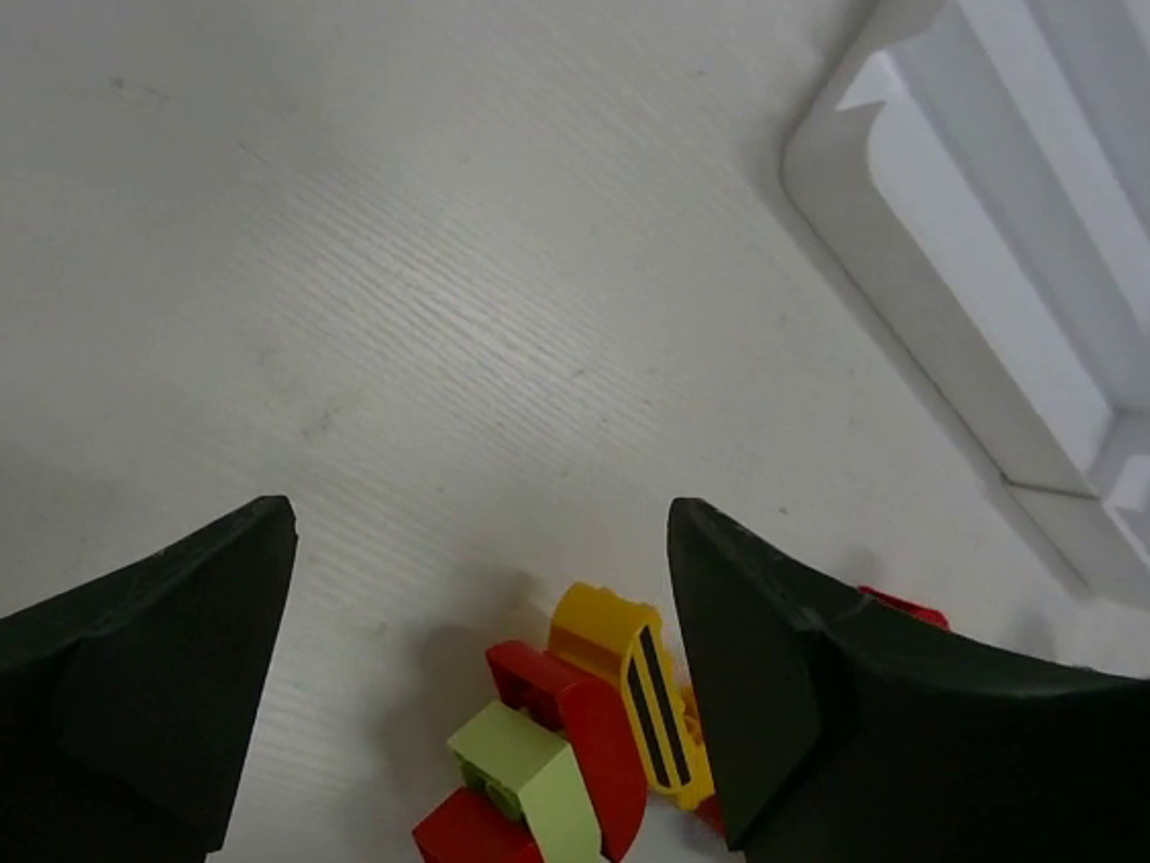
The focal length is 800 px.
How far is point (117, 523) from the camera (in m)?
0.198
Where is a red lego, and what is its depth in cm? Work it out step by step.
Pixel: (569, 700)
Endpoints: (524, 643), (641, 822)
Apparent size = √((641 - 524)² + (822 - 643)²) = 214 px
Real size ≈ 5.9 cm
Distance = focal length × real size / apparent size = 800 × 5.9 / 214 = 22.1 cm
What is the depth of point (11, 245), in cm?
18.0
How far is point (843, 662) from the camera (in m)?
0.076
